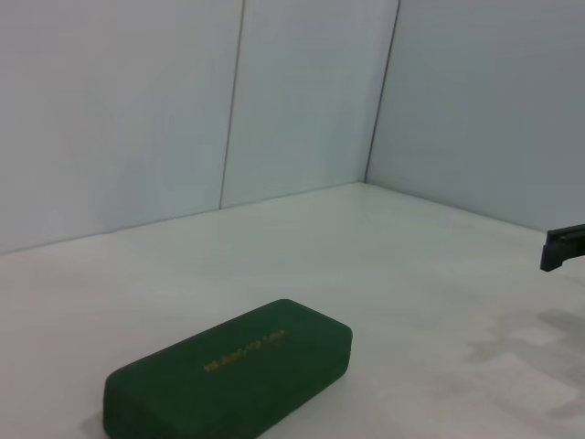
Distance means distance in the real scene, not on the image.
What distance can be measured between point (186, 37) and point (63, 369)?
1.168 feet

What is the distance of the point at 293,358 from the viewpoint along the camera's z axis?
1.105 ft

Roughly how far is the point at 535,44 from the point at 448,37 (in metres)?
0.132

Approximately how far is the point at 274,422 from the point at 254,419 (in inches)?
0.99

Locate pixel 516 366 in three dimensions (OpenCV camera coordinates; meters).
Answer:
(0.178, 0.112, 0.435)

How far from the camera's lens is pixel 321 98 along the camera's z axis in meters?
0.808

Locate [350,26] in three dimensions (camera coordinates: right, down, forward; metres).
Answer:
(0.094, -0.288, 0.822)

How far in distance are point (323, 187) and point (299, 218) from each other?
18.3 centimetres

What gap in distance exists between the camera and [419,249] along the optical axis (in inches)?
26.79

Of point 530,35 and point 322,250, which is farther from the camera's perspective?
point 530,35

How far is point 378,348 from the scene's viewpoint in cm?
42.7

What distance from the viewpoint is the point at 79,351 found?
1.199 feet

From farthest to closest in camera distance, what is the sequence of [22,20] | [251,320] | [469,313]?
[469,313], [22,20], [251,320]

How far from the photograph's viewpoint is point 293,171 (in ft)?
2.641

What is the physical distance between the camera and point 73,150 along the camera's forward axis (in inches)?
19.63

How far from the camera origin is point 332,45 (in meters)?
0.792

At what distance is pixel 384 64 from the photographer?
95.0 centimetres

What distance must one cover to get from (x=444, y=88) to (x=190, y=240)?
536 mm

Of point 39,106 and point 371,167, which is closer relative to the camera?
point 39,106

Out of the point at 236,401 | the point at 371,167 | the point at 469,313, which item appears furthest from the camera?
the point at 371,167

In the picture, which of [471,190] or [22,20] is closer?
[22,20]

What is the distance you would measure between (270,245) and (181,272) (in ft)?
0.423

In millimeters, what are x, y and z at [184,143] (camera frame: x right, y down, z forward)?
(-111, -86, 606)
